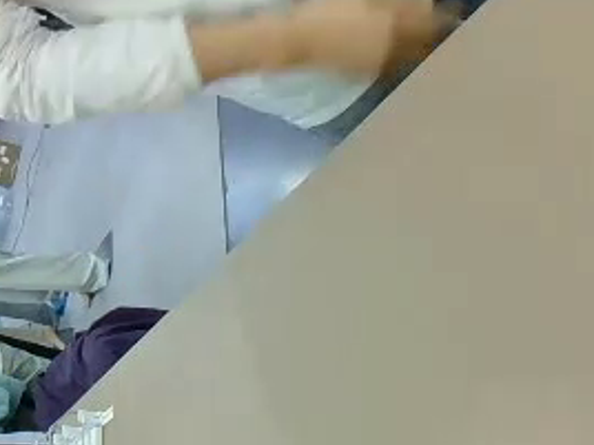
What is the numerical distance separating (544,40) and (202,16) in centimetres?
32.2

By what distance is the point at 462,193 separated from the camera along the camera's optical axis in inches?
22.52

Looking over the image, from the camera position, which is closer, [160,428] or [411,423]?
[411,423]

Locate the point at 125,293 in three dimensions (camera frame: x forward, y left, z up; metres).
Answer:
(3.614, 0.785, -0.319)

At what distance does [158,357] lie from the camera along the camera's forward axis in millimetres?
950

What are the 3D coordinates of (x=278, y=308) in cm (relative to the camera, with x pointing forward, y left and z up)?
(74.3, 1.7, -8.0)

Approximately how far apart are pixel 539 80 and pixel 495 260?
127 millimetres

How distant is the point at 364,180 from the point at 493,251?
0.171 m

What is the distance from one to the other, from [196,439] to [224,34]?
16.35 inches

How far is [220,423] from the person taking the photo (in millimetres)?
783

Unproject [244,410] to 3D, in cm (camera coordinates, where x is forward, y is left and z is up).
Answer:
(75.0, 4.8, -17.9)

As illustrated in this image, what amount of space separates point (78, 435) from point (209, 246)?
186.4 cm

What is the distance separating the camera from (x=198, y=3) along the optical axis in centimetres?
71.6

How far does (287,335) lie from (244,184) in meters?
2.180

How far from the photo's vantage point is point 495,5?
0.588m

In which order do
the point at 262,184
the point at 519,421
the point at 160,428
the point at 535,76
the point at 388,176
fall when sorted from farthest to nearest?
the point at 262,184, the point at 160,428, the point at 388,176, the point at 535,76, the point at 519,421

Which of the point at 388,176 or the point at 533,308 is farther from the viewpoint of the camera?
the point at 388,176

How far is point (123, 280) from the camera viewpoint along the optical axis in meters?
3.692

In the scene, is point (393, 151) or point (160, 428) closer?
point (393, 151)

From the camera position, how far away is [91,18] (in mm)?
734

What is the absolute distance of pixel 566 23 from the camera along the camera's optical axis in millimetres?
520

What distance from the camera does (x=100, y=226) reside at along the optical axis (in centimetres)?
417.6

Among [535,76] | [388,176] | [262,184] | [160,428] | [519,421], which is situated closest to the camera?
[519,421]
